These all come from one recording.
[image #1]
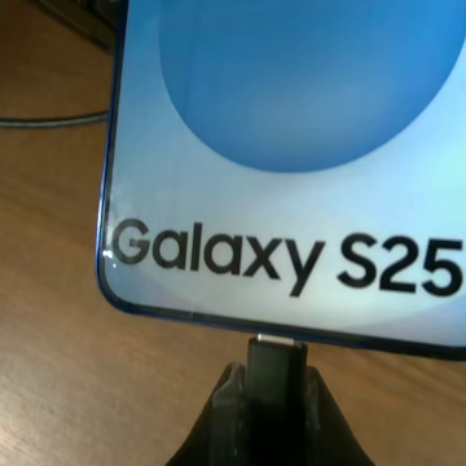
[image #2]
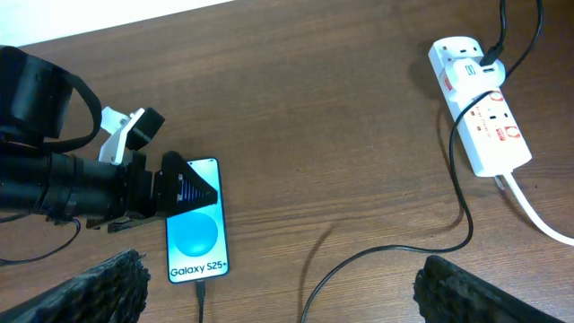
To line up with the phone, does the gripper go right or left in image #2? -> left
